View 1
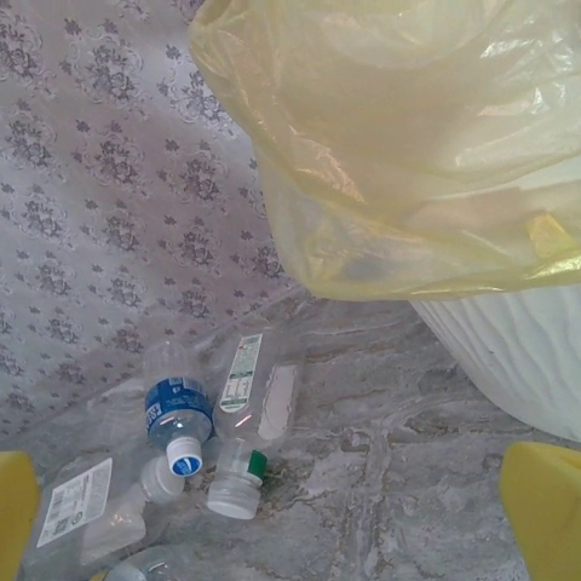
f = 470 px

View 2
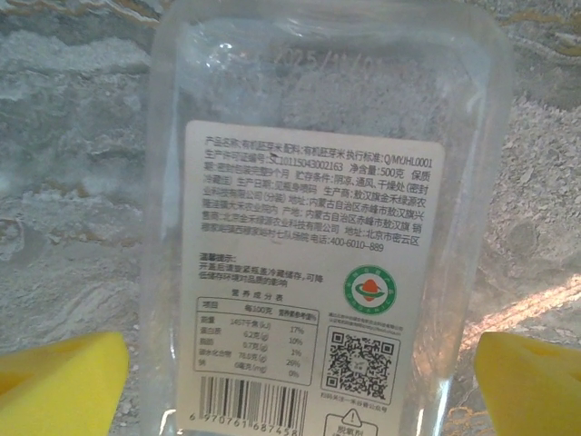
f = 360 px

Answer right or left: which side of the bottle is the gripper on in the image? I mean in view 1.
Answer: right
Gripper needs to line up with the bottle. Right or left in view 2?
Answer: right
